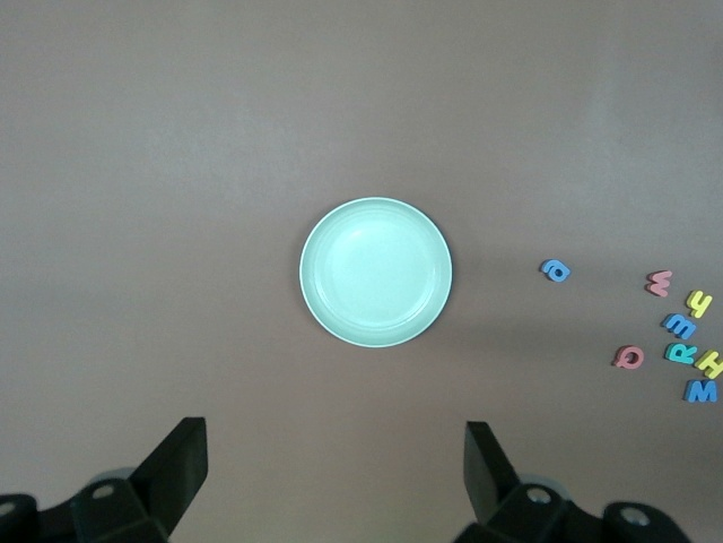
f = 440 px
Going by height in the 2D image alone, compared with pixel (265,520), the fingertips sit higher.
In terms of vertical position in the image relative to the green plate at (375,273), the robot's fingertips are further down.
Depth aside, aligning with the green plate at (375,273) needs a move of 2cm right and 3cm up.
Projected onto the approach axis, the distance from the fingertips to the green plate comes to 44cm.
